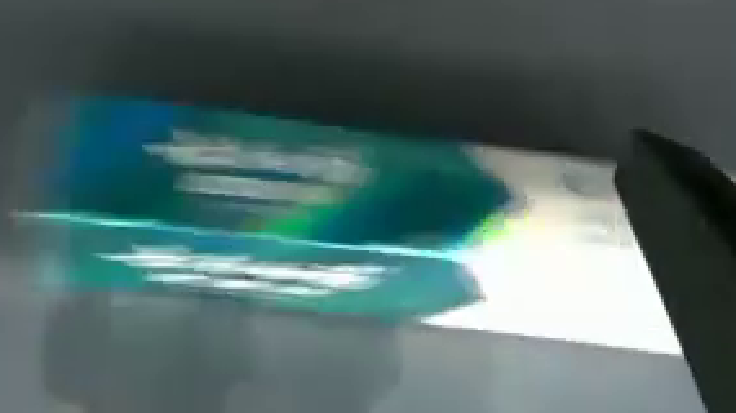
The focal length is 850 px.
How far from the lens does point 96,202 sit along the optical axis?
0.219 meters

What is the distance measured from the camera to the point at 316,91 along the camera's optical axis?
311 mm

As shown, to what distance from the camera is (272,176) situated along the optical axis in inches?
9.29

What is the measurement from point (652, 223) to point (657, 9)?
0.870 ft

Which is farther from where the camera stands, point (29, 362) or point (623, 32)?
point (623, 32)

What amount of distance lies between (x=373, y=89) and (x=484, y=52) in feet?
0.163

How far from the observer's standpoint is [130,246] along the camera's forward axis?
23.1 cm

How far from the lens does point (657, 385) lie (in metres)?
0.295

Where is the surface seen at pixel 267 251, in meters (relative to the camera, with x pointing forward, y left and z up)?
(0.234, 0.028, -0.013)

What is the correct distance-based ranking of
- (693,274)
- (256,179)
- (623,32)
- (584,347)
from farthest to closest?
(623,32), (584,347), (256,179), (693,274)

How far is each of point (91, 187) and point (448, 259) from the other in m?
0.099

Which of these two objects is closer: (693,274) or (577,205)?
(693,274)

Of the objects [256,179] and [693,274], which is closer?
[693,274]

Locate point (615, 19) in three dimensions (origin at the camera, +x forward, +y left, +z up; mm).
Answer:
(363, -98, 75)

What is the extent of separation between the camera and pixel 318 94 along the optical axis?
0.312 meters

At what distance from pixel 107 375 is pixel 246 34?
0.446 feet

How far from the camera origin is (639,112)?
0.346 metres

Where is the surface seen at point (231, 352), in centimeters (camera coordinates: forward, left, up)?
(26.1, 4.2, -4.5)

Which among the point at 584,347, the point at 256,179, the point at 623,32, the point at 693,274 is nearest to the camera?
the point at 693,274

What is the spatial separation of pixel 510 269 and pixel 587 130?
0.106 metres

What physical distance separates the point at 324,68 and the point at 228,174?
9.7 centimetres

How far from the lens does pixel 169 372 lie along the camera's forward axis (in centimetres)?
25.4

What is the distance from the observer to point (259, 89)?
12.03 inches
